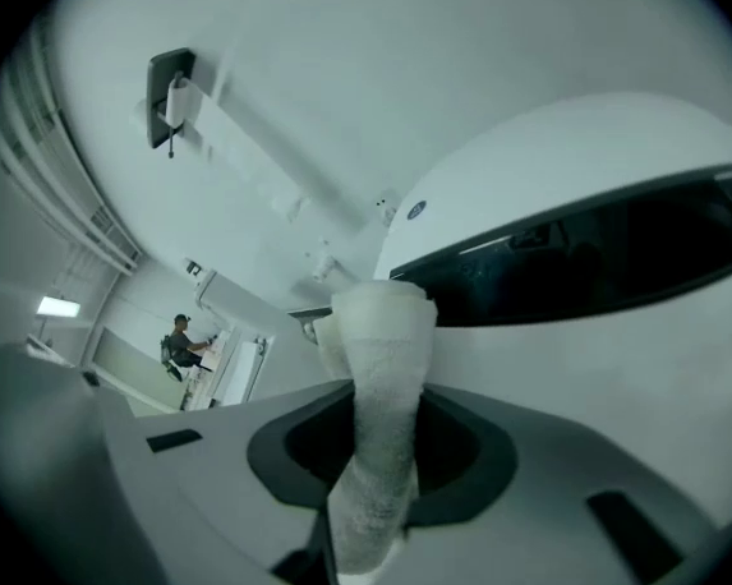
**Question:** Under 10 cm from the camera, the spot at x=251, y=148? Return a boolean.
**Answer:** False

**Question:** Range to the spot at x=510, y=192? Answer in a sentence.
**Answer:** The spot at x=510, y=192 is at a depth of 8.6 cm.

**Question:** Kindly provide the distance between the spot at x=405, y=132 and the spot at x=483, y=244. Answer in a sentence.
**Answer:** In the real scene, the spot at x=405, y=132 and the spot at x=483, y=244 are separated by 30.6 cm, point to point.

